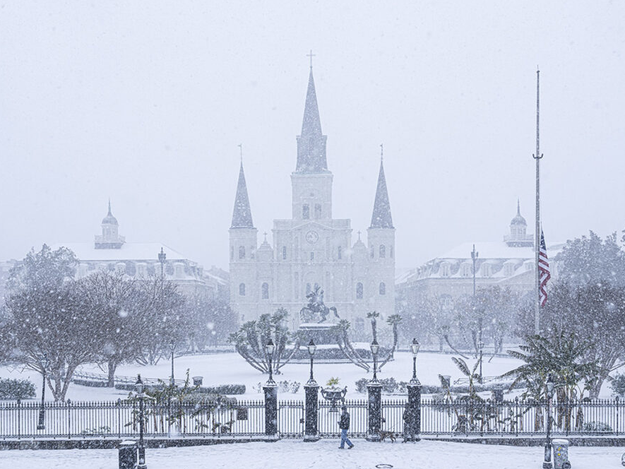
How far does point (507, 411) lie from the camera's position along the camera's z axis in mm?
23667

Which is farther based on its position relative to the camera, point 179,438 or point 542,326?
point 542,326

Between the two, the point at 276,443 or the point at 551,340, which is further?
the point at 551,340

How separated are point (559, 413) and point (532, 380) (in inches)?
210

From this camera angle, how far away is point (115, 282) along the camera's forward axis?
155 ft

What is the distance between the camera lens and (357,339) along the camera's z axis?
2873 inches

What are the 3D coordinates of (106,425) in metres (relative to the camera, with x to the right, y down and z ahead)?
(-6.33, 5.86, 22.03)

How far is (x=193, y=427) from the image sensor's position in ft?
77.7

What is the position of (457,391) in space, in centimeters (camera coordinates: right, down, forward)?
(626, 676, 3087)

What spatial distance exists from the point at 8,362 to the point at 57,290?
18.4 ft

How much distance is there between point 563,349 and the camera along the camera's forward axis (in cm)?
2279

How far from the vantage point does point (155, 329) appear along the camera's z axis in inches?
1498

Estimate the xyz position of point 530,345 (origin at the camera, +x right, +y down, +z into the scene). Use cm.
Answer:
(709, 361, 2332)

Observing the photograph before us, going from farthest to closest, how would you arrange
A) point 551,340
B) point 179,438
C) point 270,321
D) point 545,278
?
point 270,321 > point 551,340 > point 545,278 > point 179,438

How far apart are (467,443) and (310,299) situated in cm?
2880

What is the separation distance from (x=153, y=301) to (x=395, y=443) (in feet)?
80.1

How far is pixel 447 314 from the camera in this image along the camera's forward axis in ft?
244

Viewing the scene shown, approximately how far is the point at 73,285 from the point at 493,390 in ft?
107

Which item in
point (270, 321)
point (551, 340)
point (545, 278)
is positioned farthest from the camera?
point (270, 321)

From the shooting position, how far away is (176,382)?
3580 cm

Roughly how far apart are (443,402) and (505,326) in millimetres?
27751

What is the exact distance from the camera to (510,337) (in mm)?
70391

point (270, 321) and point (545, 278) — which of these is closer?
point (545, 278)
